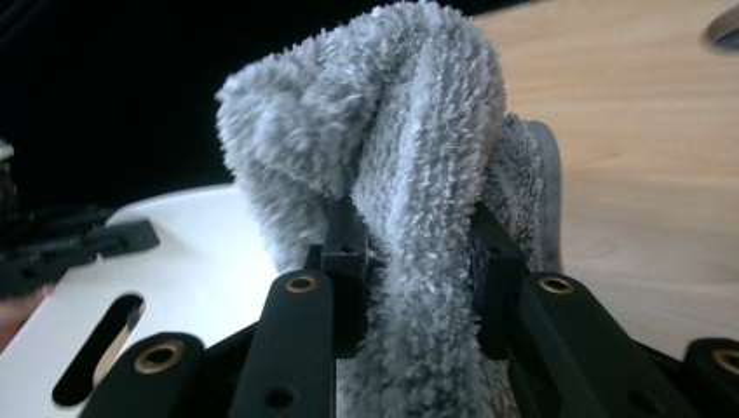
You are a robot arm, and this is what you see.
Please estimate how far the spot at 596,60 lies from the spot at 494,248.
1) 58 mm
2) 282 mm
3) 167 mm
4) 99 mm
2)

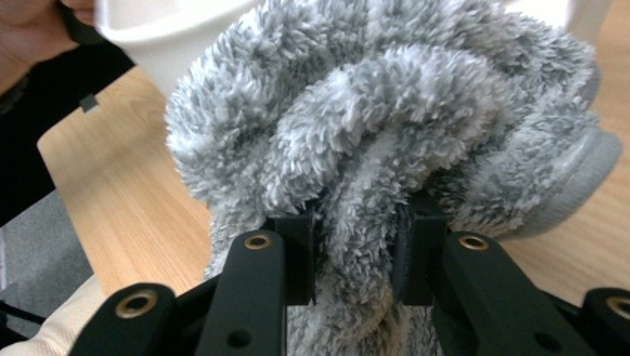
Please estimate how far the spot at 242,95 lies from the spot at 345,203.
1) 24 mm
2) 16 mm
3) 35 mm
3)

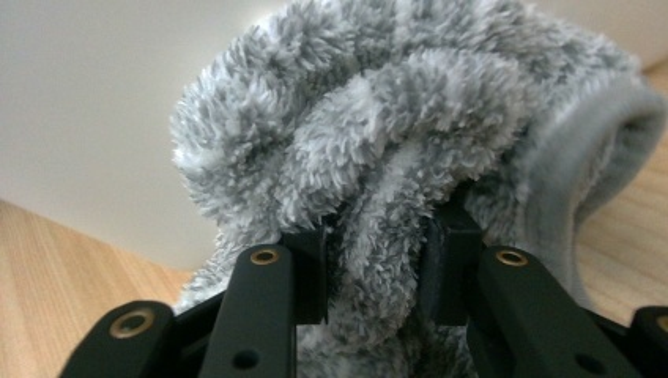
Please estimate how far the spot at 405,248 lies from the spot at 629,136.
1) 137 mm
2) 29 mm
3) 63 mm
3)

